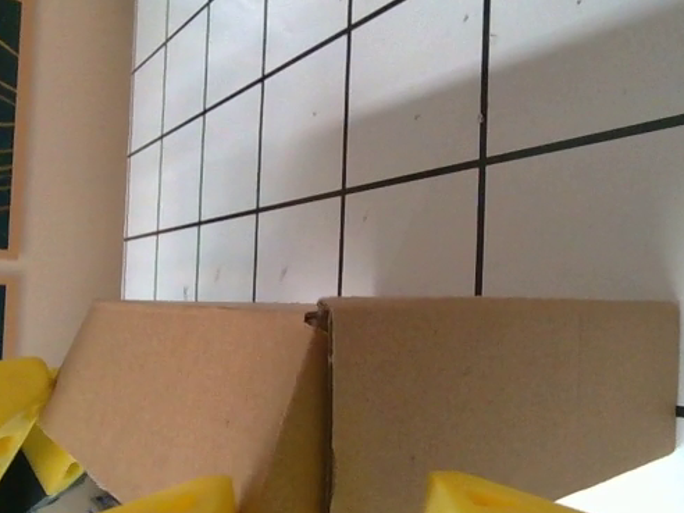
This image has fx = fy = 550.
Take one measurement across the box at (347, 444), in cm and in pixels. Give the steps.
Real span ≈ 19.4 cm
Endpoints: (69, 450), (673, 439)
Span in pixels = √((673 − 69)² + (450 − 439)²) = 604 px
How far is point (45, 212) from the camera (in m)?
0.688
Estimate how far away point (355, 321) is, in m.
0.098
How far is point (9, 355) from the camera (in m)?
0.667
